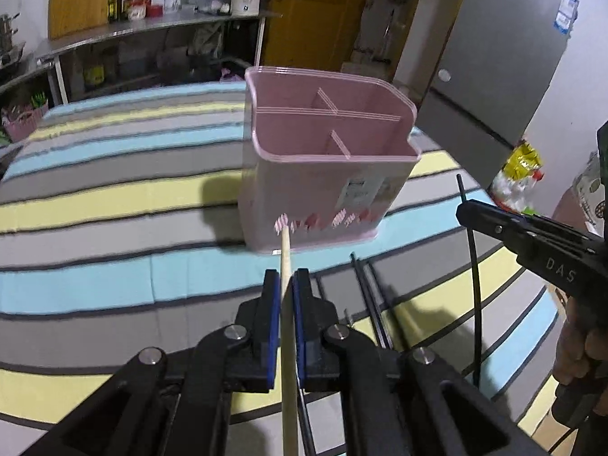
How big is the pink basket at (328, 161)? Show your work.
Real size ≈ 17.0 cm
Edges: (326, 245), (335, 72)
Size in the image = sqrt((335 - 326)^2 + (245 - 72)^2) = 173 px
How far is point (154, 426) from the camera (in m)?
0.04
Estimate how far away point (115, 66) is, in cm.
110.3
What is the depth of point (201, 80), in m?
1.26
